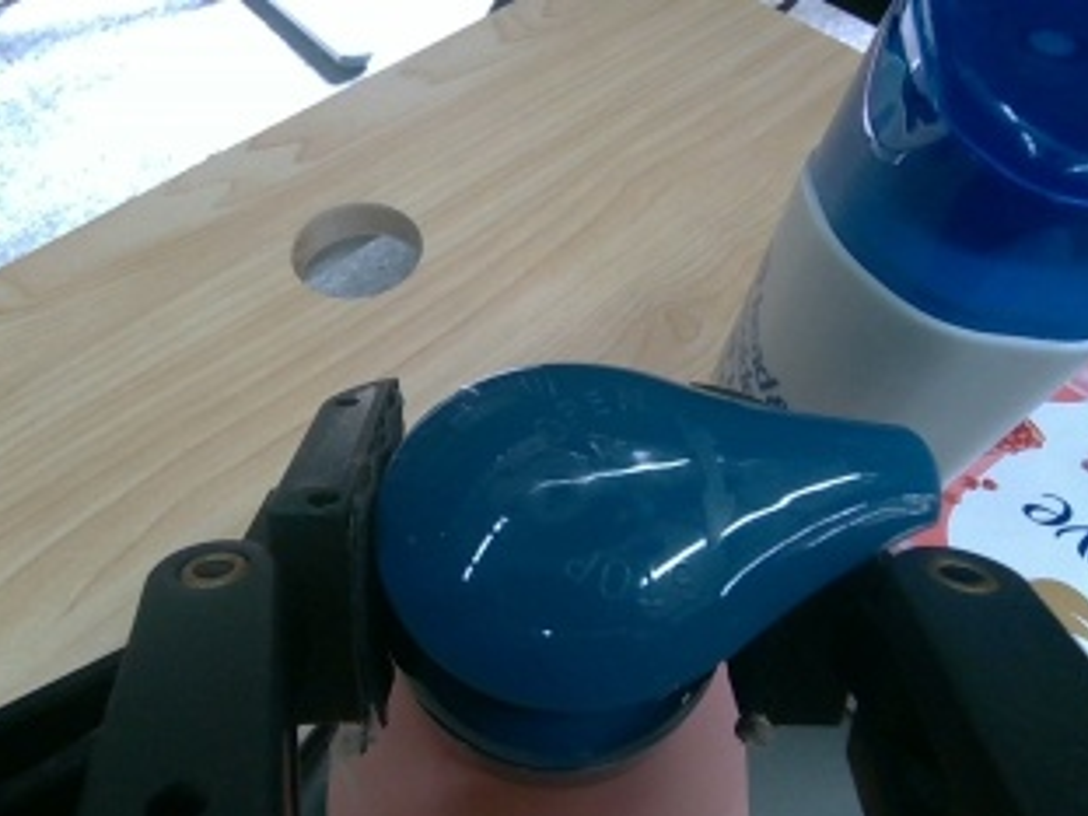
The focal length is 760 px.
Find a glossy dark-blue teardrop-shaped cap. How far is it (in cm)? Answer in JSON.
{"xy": [617, 513], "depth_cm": 7.3}
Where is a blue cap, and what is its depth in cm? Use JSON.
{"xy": [1009, 166], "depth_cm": 6.8}
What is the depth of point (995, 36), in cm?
7.3
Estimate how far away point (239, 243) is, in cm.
29.5
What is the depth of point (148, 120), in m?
1.27
